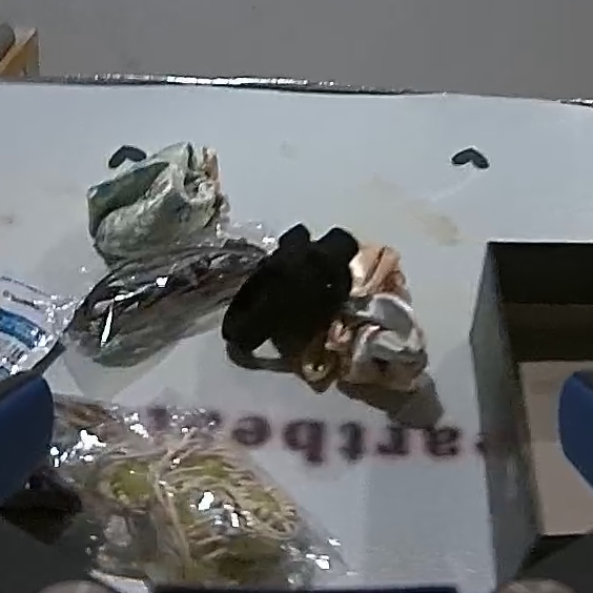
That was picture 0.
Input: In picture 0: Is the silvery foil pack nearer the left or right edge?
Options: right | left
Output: left
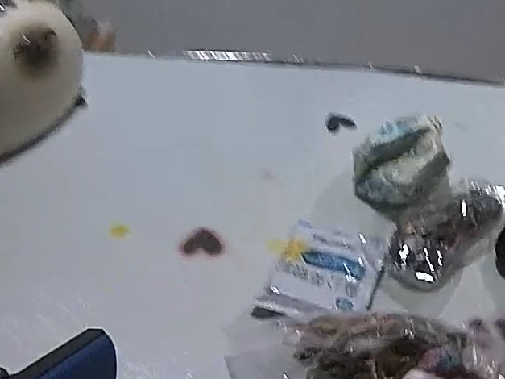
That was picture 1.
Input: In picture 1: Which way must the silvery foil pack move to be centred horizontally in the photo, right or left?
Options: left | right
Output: left
